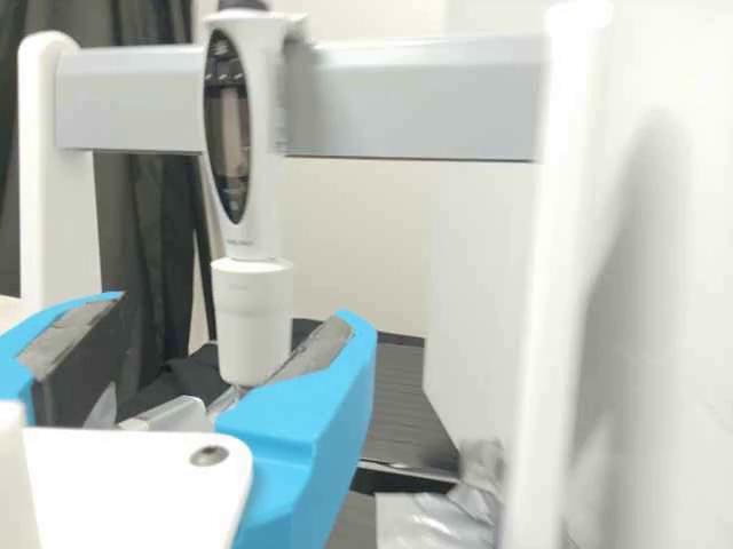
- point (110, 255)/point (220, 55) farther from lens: point (110, 255)
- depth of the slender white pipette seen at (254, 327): 0.22 metres
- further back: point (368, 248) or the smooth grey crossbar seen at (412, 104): point (368, 248)
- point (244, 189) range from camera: 0.21 metres
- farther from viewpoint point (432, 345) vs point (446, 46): point (432, 345)
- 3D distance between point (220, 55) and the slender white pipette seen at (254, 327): 0.11 metres
